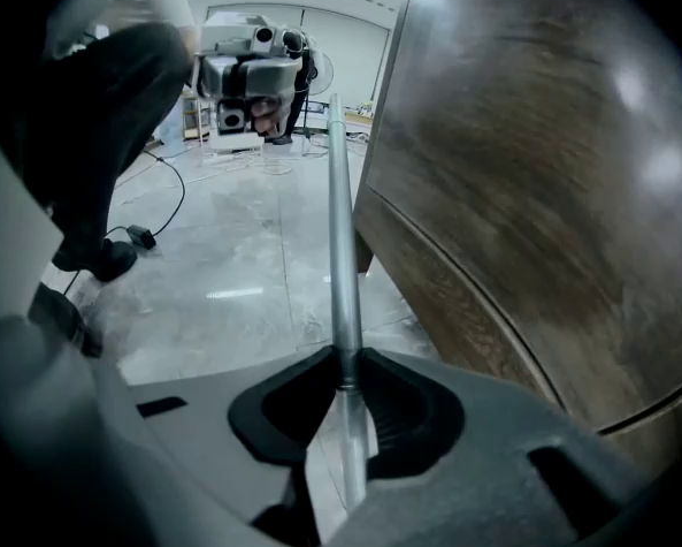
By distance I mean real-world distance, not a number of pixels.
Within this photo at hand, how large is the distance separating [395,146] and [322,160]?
4.012 ft

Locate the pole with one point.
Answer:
(337,227)

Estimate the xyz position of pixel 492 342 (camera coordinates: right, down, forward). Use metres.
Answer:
(0.122, 0.058, 0.109)

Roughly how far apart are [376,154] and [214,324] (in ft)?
1.265

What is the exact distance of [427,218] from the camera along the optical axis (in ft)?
0.514

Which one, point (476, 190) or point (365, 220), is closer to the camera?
point (476, 190)

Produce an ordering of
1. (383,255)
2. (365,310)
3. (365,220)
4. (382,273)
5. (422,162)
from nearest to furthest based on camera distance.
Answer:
(422,162) → (383,255) → (365,220) → (365,310) → (382,273)

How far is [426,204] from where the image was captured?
15.4cm

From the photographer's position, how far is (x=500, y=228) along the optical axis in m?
0.095

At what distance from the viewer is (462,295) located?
0.133 m

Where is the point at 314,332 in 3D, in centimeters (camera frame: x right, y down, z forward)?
(-4.8, 10.6, 30.4)

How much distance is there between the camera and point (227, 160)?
37.37 inches

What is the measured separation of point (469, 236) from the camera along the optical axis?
0.120m

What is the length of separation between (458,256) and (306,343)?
0.261m

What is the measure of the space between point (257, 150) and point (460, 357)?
172.4 cm

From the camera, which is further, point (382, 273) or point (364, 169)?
point (382, 273)

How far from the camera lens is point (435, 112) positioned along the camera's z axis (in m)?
0.111

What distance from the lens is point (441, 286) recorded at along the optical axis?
0.507ft
